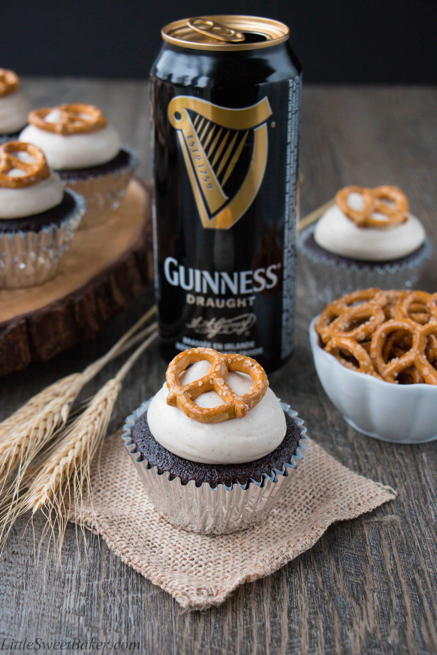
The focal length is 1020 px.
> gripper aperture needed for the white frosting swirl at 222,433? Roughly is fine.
2 in
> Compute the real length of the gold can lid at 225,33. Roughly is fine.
2 in
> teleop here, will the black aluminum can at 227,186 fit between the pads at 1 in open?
no
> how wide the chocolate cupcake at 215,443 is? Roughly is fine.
3 in
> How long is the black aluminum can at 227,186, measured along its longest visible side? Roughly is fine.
6 in
